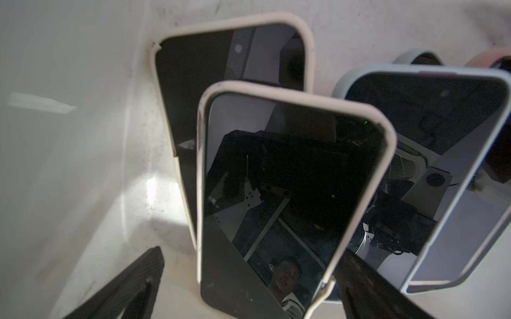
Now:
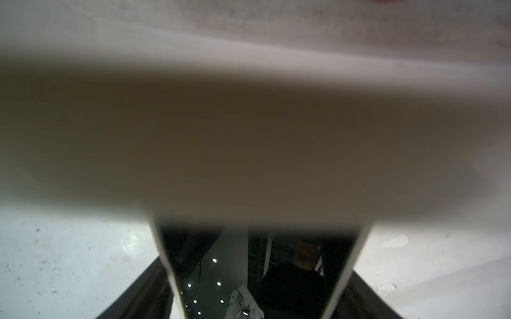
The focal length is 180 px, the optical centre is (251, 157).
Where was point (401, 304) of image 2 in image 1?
out of view
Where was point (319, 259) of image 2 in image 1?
moved
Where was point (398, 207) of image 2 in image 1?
out of view
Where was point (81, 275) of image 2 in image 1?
out of view
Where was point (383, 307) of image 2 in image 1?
on the gripper
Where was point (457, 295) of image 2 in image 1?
out of view
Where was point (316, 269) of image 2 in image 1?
moved
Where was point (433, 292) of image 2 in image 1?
out of view
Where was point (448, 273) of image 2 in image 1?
out of view
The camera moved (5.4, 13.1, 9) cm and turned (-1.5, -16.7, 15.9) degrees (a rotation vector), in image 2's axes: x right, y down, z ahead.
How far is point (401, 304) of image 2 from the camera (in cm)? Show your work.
Same point in image 1: out of view, so can't triangulate
Estimated depth ≈ 14.7 cm
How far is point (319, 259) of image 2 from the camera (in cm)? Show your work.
Same point in image 1: it moved, so can't triangulate
Estimated depth ≈ 8.8 cm
